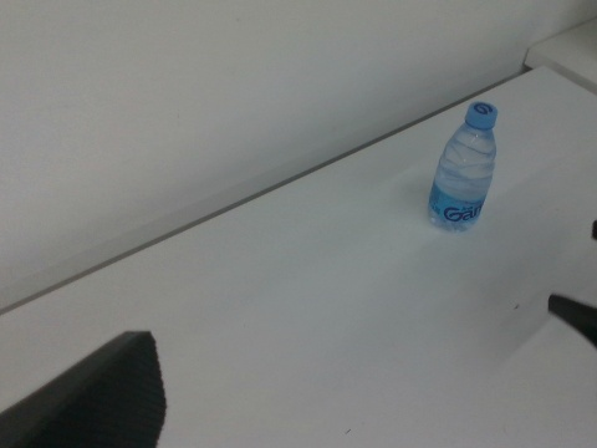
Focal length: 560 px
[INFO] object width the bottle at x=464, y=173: 0.058 m
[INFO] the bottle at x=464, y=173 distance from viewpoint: 0.620 m
